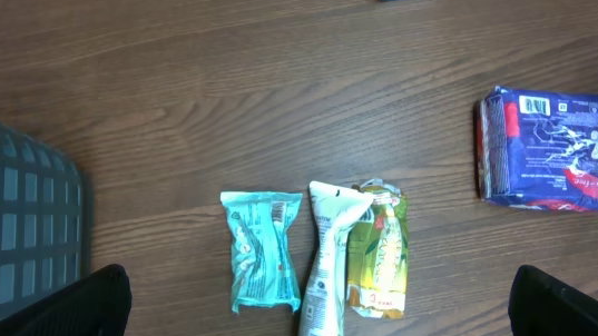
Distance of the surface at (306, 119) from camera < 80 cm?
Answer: Yes.
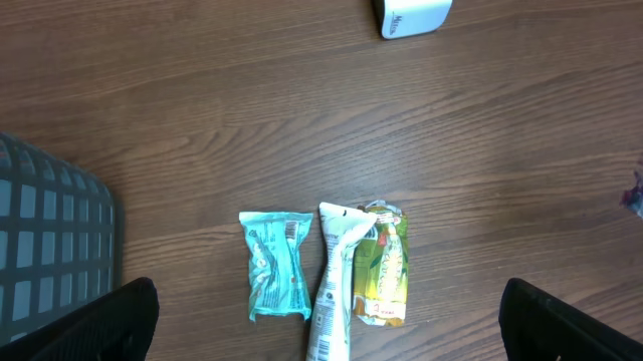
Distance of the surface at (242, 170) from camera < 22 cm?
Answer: No.
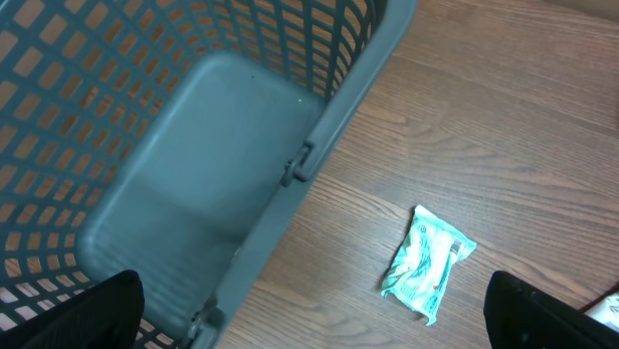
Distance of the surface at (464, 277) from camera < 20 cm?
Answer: No.
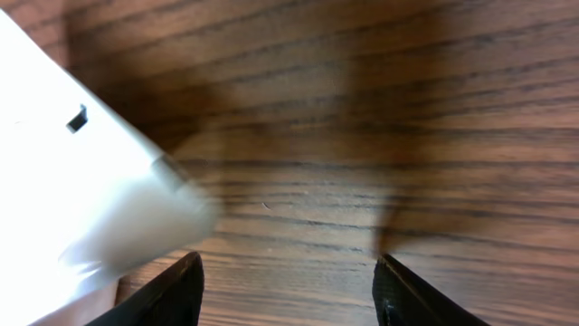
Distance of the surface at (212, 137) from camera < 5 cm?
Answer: No.
